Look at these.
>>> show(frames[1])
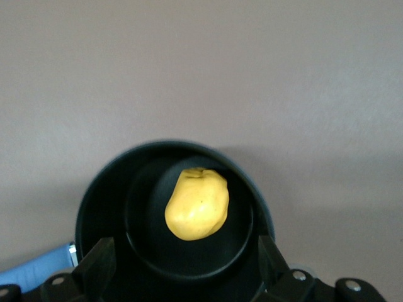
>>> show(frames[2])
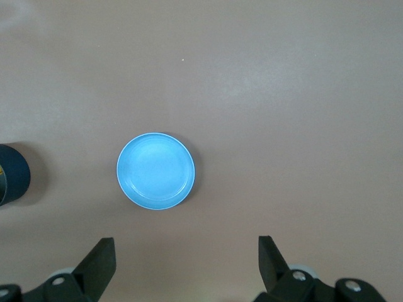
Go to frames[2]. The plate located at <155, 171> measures 19.7 centimeters across.
